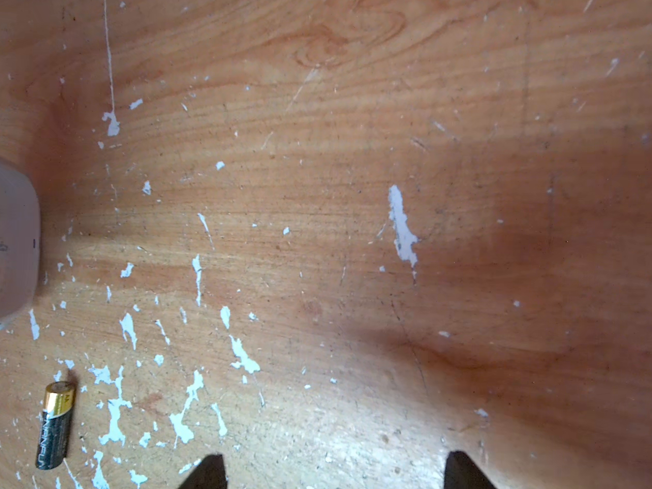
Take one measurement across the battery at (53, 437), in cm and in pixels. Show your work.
Real size ≈ 5.2 cm
Edge pixels: (50, 469), (61, 381)
Size in the image = √((61 − 50)² + (469 − 381)²) = 89 px
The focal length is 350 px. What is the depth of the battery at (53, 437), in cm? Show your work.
Depth = focal length × real size ÷ size in the image = 350 × 5.2 ÷ 89 = 20.4 cm
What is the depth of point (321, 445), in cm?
14.8
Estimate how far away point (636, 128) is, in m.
0.102
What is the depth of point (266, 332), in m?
0.158
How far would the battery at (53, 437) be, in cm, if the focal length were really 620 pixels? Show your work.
Depth = focal length × real size ÷ size in the image = 620 × 5.2 ÷ 89 = 36.2 cm
